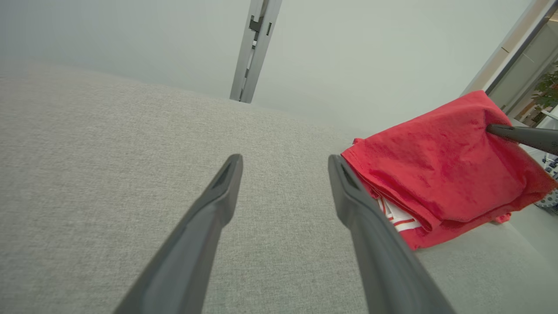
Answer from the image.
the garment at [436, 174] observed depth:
0.276m.
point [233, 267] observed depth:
0.170m.
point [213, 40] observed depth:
0.601m.
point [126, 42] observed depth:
0.547m.
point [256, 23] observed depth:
0.608m.
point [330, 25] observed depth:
0.664m.
